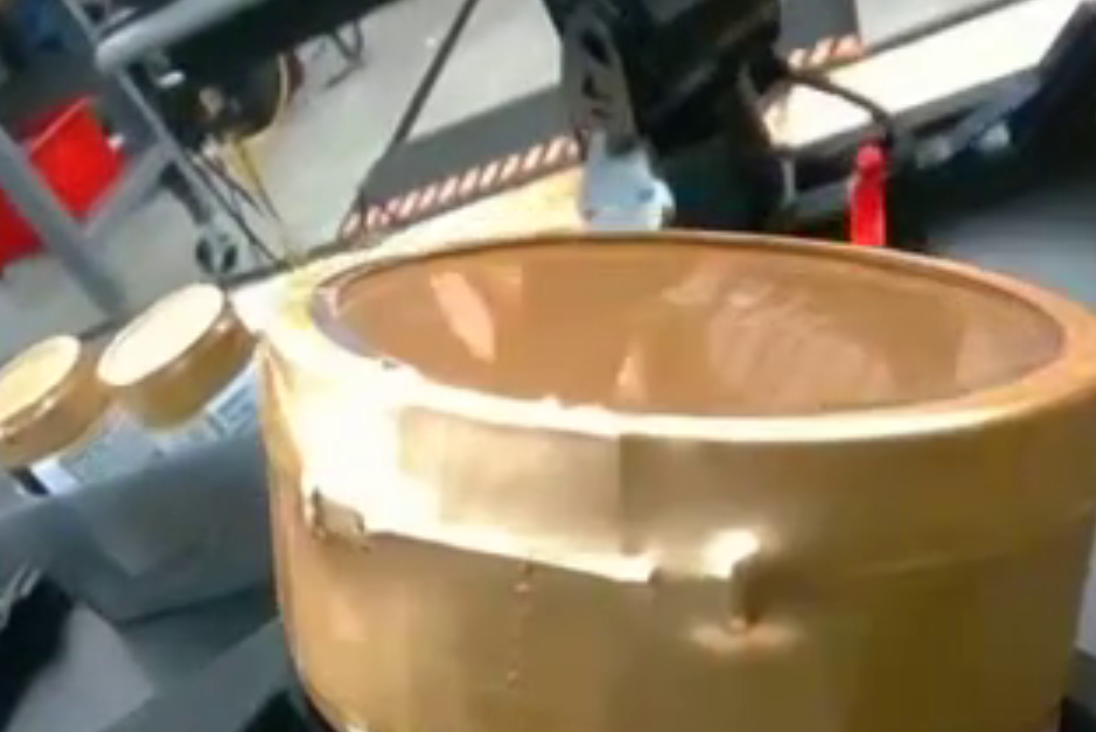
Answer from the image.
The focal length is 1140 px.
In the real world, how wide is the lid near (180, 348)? 6cm
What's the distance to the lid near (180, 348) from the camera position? 43cm
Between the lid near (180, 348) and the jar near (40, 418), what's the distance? 8cm
